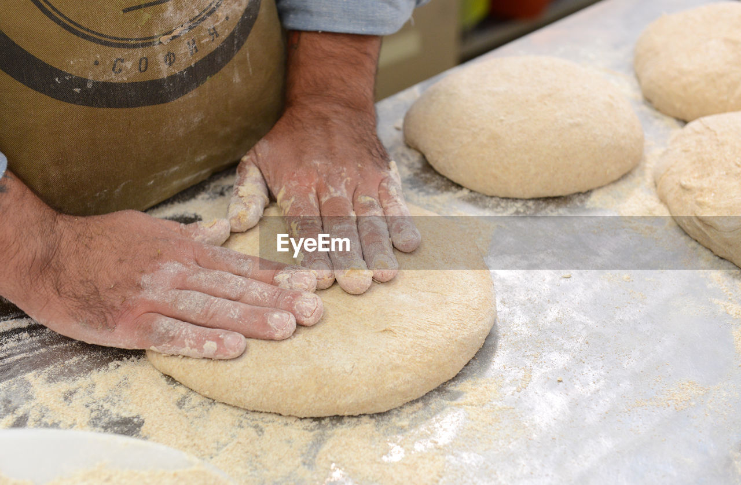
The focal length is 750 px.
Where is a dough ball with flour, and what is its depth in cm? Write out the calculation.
Position in the image: (357, 336)
Endpoints: (194, 389), (491, 291)
Size in the image = √((491 - 194)² + (389 - 291)²) = 313 px
Physical size ≈ 25.0 cm
Distance from the camera = focal length · physical size / size in the image = 750 · 25.0 / 313 = 59.9 cm
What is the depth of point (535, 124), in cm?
76.9
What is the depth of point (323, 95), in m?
0.803
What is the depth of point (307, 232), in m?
0.682
